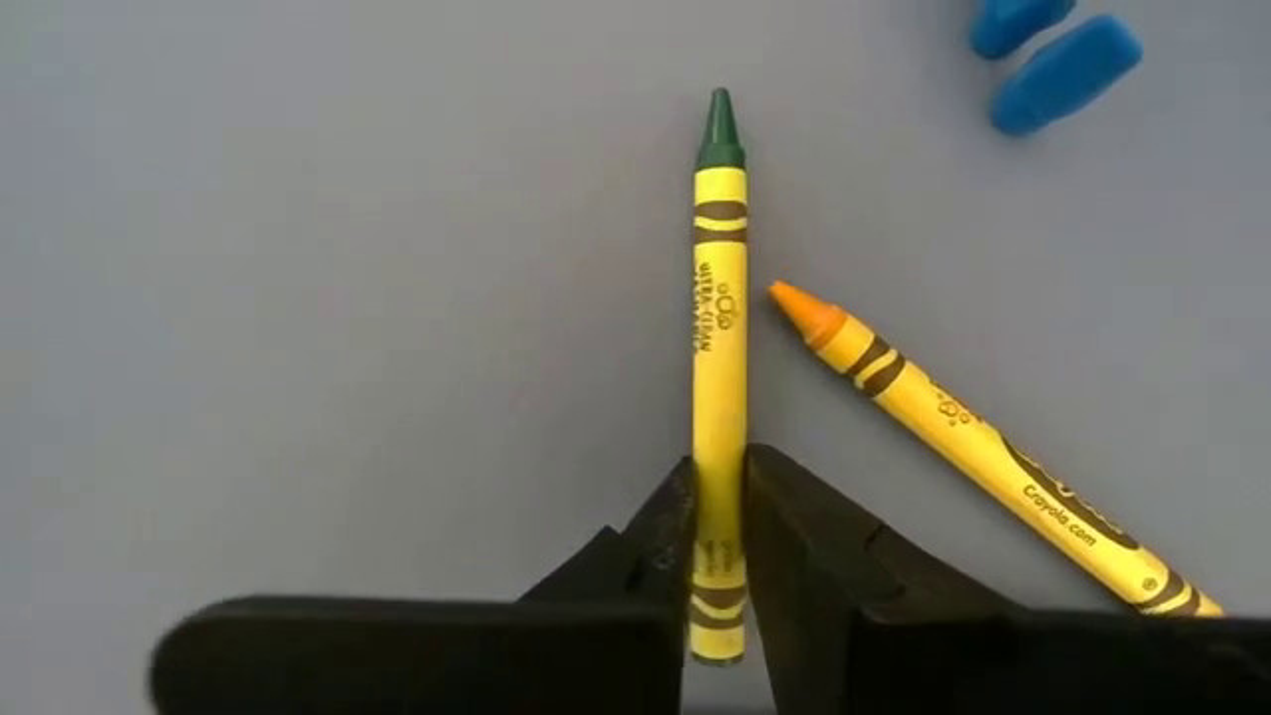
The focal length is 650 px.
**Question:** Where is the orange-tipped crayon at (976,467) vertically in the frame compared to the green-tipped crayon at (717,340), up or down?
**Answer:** down

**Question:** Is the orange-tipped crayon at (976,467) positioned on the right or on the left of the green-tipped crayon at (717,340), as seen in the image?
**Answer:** right

